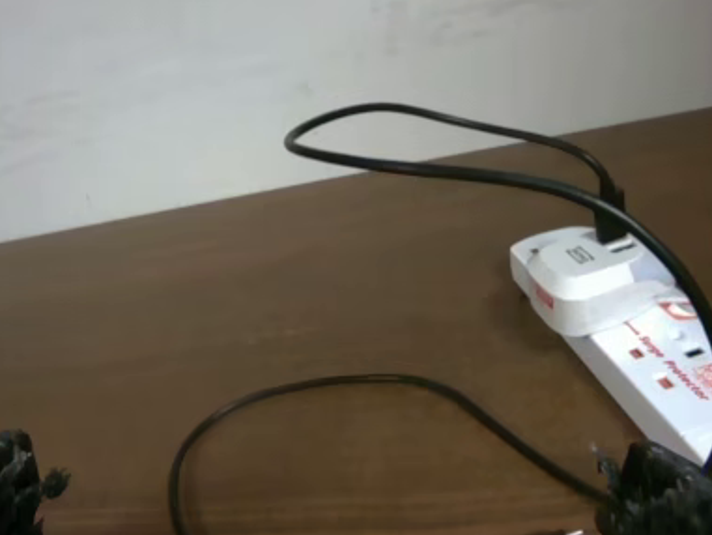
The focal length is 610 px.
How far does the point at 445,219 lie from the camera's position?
1.646 ft

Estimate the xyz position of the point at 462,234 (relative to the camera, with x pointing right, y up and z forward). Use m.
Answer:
(0.082, 0.026, 0.476)

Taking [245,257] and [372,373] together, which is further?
[245,257]

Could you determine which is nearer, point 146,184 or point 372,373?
point 372,373

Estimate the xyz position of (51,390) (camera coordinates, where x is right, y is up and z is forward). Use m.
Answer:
(-0.215, -0.086, 0.421)

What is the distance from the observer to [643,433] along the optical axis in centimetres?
29.0

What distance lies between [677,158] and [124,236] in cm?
51.8

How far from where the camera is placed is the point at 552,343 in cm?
35.4

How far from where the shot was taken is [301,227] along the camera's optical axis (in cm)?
54.5

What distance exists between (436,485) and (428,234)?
0.772 feet

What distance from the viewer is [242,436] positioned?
1.132ft

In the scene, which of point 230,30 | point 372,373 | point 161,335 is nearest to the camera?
point 372,373

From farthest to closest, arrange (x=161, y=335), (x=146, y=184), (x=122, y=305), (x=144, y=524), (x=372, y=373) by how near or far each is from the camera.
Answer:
(x=146, y=184) > (x=122, y=305) > (x=161, y=335) > (x=372, y=373) > (x=144, y=524)

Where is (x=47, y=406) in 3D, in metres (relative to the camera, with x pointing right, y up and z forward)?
(-0.209, -0.094, 0.405)

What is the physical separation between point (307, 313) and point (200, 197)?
0.270 meters

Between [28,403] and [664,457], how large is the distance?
0.429 meters

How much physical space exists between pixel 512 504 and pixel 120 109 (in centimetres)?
51.3

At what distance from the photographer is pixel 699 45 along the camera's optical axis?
548mm

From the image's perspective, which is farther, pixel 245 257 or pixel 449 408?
pixel 245 257

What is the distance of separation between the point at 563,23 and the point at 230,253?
361 mm

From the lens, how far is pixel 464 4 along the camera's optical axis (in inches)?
21.04

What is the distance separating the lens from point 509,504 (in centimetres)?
27.6

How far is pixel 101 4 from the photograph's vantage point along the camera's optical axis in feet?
1.776
